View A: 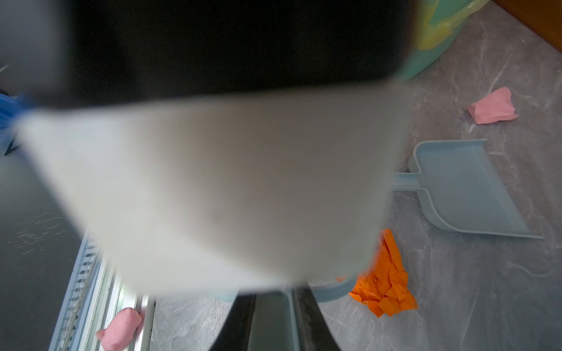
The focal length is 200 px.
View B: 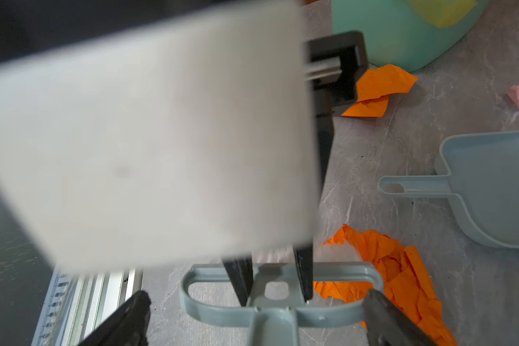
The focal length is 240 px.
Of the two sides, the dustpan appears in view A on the right.
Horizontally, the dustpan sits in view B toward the right.
